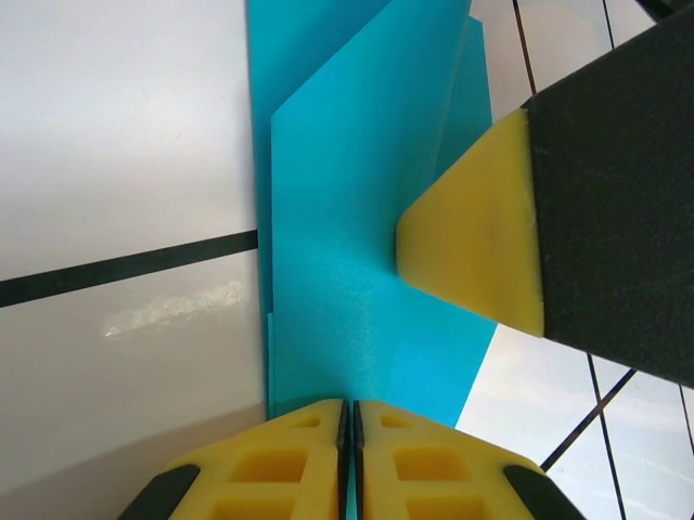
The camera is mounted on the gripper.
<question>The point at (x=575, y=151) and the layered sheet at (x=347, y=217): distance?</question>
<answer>53 mm</answer>
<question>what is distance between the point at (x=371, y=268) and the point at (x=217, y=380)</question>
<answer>44 mm</answer>
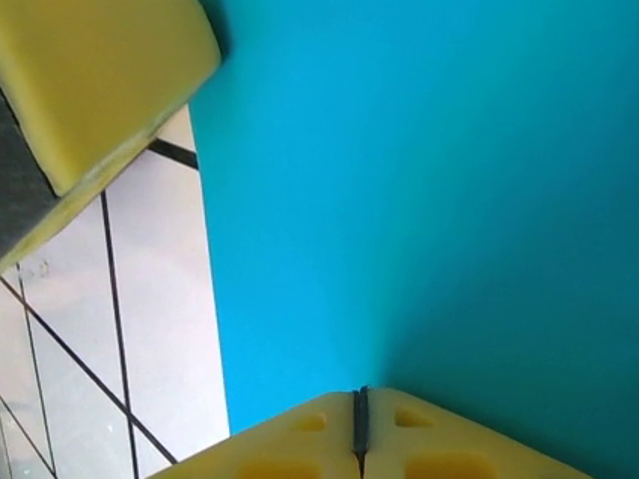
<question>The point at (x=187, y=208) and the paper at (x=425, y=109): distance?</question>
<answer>76 mm</answer>
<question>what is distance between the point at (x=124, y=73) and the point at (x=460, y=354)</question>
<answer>70 mm</answer>
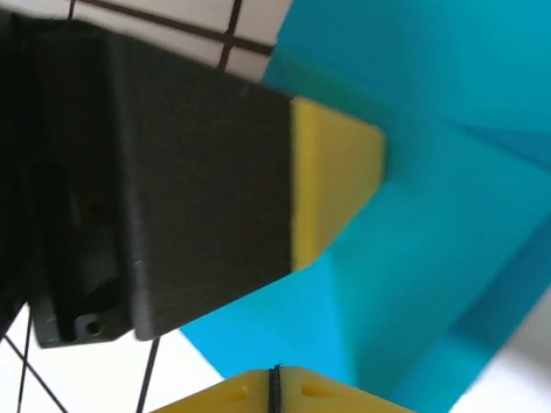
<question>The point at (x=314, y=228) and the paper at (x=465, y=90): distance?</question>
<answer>50 mm</answer>
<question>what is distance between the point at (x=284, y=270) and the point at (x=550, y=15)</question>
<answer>77 mm</answer>
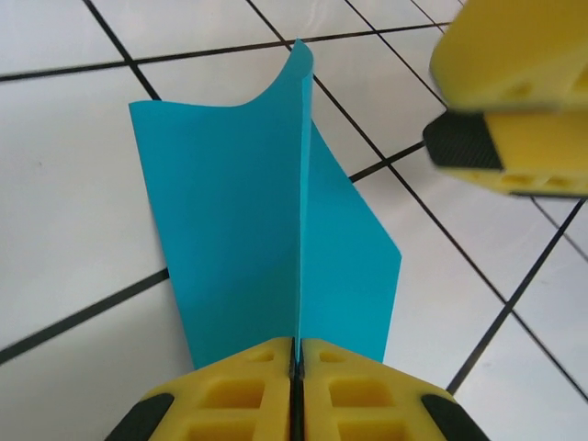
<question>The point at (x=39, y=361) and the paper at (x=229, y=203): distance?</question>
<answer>81 mm</answer>
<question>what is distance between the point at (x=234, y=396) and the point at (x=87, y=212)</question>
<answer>90 mm</answer>
